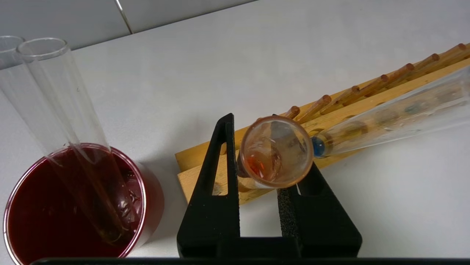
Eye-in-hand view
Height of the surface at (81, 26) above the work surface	1 inch
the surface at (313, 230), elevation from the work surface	7 inches
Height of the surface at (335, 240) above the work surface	7 inches
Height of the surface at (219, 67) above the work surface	0 inches
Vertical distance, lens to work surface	10 inches
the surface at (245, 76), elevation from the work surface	0 inches
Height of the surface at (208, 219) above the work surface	7 inches
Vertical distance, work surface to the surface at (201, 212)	7 inches
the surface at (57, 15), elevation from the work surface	2 inches
